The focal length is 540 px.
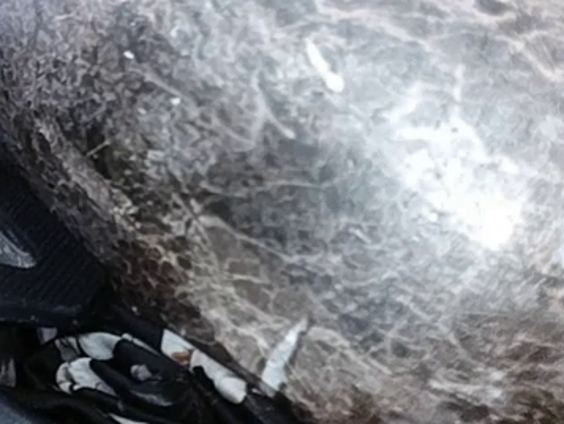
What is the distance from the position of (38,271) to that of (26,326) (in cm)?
1.2

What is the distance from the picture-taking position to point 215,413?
0.087 metres

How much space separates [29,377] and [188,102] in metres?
0.063

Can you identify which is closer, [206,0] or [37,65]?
[206,0]

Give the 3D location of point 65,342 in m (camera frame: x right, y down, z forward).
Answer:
(-0.043, 0.026, 0.100)

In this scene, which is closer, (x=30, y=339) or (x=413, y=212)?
(x=413, y=212)

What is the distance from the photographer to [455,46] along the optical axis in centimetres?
4.6

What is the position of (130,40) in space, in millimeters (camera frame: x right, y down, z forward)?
(-22, -26, 75)

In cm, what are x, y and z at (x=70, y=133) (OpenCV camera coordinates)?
(-4.1, -1.5, 9.8)

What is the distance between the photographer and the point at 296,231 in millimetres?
68

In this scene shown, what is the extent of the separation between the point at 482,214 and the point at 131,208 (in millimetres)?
62

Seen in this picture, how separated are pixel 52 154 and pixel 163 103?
4.4 cm

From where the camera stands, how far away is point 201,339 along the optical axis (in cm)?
9.3

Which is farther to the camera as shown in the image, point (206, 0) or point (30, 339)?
point (30, 339)

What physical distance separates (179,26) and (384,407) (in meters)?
0.057

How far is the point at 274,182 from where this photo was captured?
0.068m

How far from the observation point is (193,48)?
0.222ft

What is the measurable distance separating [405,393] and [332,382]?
1.2cm

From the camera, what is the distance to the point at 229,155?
0.233ft

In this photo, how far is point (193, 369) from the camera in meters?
0.091

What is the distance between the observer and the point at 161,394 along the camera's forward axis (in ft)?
0.292
